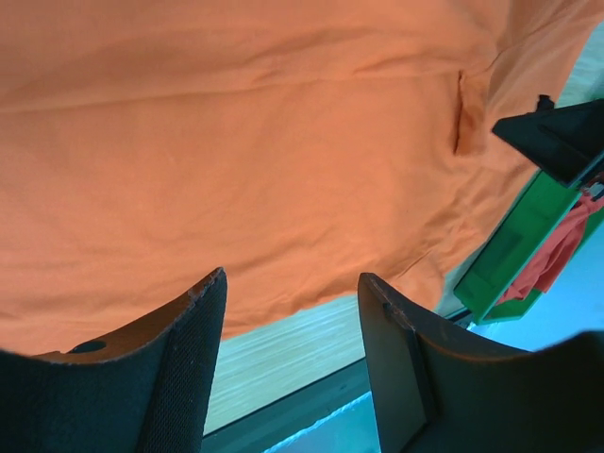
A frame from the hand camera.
The spot at (138, 192) is further than the spot at (411, 400) by how much, in cm? Use a full sentence.
Answer: Subtracting the depth of the spot at (411, 400) from that of the spot at (138, 192) gives 13.0 cm.
In three-dimensional space, how far apart are the spot at (112, 157) and the spot at (200, 260), in cm? Use a full sentence.
Answer: The distance separating the spot at (112, 157) and the spot at (200, 260) is roughly 9.9 cm.
What distance is the spot at (30, 330) from the camera at, in cm? Use a full sentence.
Answer: The spot at (30, 330) sits 22.1 cm from the camera.
depth of the spot at (200, 260)
In cm, please. Use a full sentence.
Answer: The spot at (200, 260) sits 26.6 cm from the camera.
Taking depth into account, what's the distance between the spot at (52, 97) and the spot at (242, 51), in cm? Use a full sentence.
Answer: The segment joining the spot at (52, 97) and the spot at (242, 51) has a length of 9.5 cm.
Measure how far the spot at (30, 330) and the spot at (138, 192) are from each other. In cm, please. Use a full sentence.
Answer: The distance from the spot at (30, 330) to the spot at (138, 192) is 10.9 cm.
Of the two, the spot at (52, 97) and the spot at (242, 51), which is closest to the camera? Use a full sentence.
Answer: Looking at the spot at (52, 97) and the spot at (242, 51), the camera sits closer to the spot at (52, 97).
In this image, is the spot at (112, 157) over 30 cm away from the camera?
Answer: no
